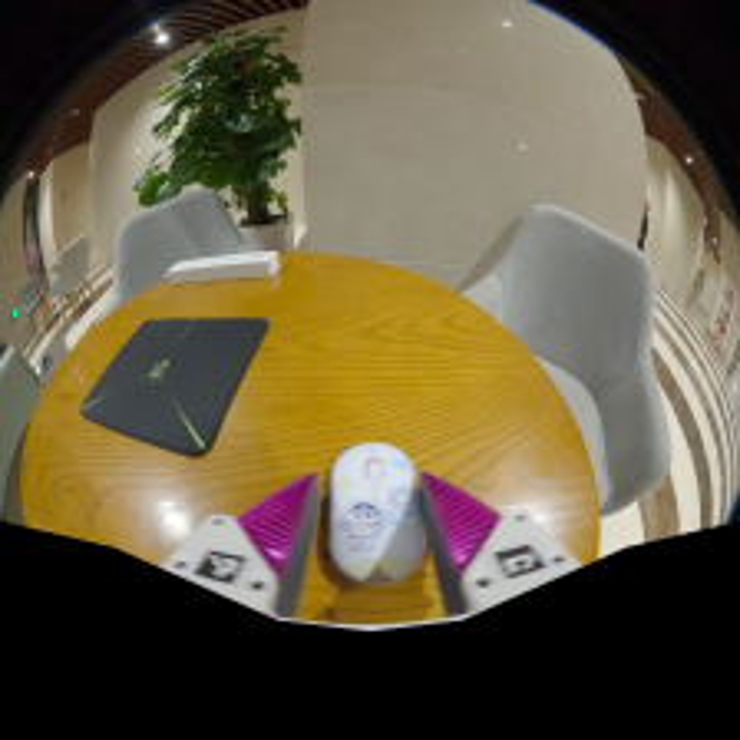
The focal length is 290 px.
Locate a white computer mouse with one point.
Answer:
[371,510]

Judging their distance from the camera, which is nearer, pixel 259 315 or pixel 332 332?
pixel 332 332

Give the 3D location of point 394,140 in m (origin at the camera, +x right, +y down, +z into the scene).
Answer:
(0.070, -0.660, 0.636)

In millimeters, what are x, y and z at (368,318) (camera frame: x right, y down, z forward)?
(-3, -62, 354)

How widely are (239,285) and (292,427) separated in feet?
0.996

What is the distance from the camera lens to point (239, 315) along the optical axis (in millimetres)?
361

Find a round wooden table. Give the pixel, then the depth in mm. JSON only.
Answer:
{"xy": [398, 348], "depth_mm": 313}

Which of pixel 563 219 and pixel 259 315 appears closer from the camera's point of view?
pixel 259 315

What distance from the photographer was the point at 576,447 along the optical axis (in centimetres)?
21.8

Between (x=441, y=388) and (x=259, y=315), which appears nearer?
(x=441, y=388)

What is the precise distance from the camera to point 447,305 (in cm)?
38.3

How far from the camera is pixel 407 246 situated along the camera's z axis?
0.881 meters

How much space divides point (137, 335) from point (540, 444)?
536 mm

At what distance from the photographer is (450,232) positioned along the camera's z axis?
845 millimetres

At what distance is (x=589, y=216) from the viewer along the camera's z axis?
736 mm

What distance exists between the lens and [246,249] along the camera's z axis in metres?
0.927

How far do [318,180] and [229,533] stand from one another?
2.928 feet

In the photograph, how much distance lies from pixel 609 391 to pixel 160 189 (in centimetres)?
202.4

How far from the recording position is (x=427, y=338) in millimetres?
328

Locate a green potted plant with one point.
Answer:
[226,117]

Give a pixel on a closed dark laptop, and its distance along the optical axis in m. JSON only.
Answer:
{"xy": [176, 378], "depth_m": 0.272}
